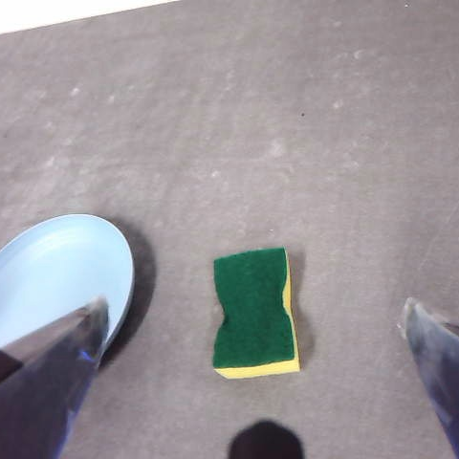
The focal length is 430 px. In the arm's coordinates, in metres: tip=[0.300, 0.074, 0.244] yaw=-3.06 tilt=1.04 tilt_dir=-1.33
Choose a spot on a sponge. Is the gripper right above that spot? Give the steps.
Sponge: pixel (256, 344)
Where the gripper would land: (334, 451)
Gap right in the image ~ -0.050 m
Gap up in the image ~ 0.070 m
Image right, in the arm's axes = (cos(yaw), sin(yaw)) = (cos(-3.06), sin(-3.06)) = (-0.997, -0.082)
Image up, in the arm's axes = (-sin(yaw), cos(yaw)) = (0.082, -0.997)
Move = gap right * image right + gap up * image up = -0.050 * (-0.997, -0.082) + 0.070 * (0.082, -0.997) = (0.056, -0.066) m
New position = tip + move = (0.300, 0.074) + (0.056, -0.066) = (0.356, 0.008) m
Distance to move = sqrt(0.056**2 + (-0.066)**2) = 0.087 m
Lined up (within 0.02 m)? 0.087 >= 0.02, so no
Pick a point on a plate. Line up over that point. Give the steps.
Plate: pixel (70, 260)
Where the gripper would land: (334, 451)
Gap right in the image ~ -0.264 m
Gap up in the image ~ 0.192 m
Image right, in the arm's axes = (cos(yaw), sin(yaw)) = (cos(-3.06), sin(-3.06)) = (-0.997, -0.082)
Image up, in the arm's axes = (-sin(yaw), cos(yaw)) = (0.082, -0.997)
Move = gap right * image right + gap up * image up = -0.264 * (-0.997, -0.082) + 0.192 * (0.082, -0.997) = (0.279, -0.170) m
New position = tip + move = (0.300, 0.074) + (0.279, -0.170) = (0.579, -0.096) m
Distance to move = sqrt(0.279**2 + (-0.170)**2) = 0.327 m
Already lined up (within 0.02 m)? 0.327 >= 0.02, so no
